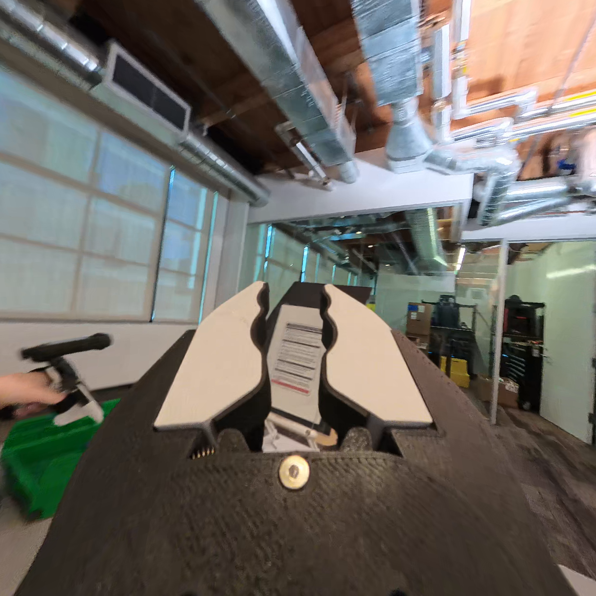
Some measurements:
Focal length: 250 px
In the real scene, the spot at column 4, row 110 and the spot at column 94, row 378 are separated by 8 ft, point to point.
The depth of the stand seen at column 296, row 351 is 2 ft.
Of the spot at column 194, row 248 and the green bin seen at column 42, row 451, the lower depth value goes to the green bin seen at column 42, row 451.
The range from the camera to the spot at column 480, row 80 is 8 ft.
